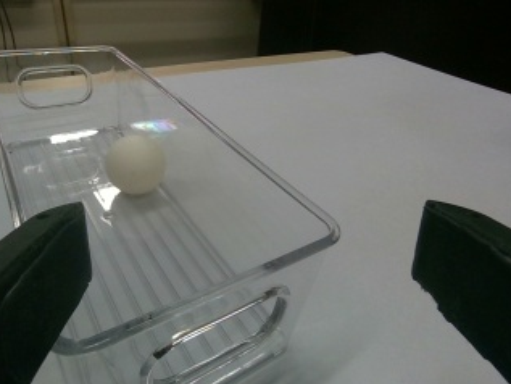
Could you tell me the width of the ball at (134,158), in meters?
Best guess: 0.040m.
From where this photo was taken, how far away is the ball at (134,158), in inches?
Roughly 9.1in from the viewpoint.
